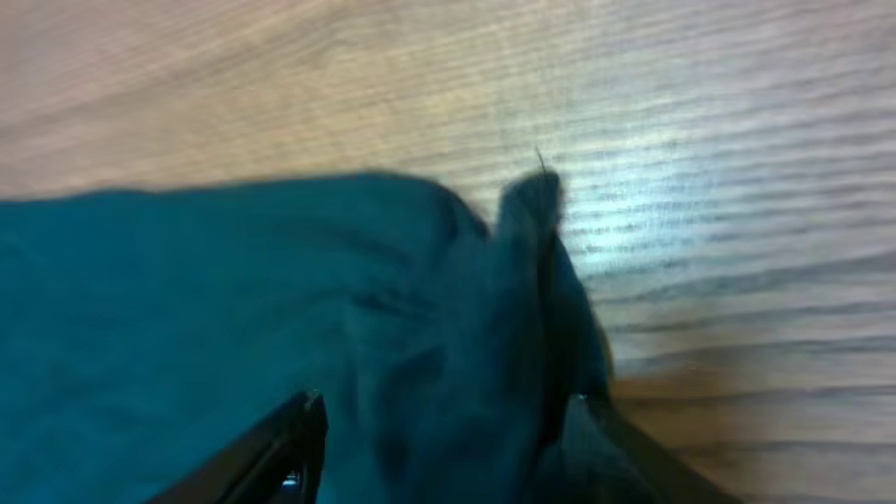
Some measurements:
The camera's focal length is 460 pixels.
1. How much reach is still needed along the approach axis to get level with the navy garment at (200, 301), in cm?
7.2 cm
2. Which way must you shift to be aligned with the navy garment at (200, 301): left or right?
left
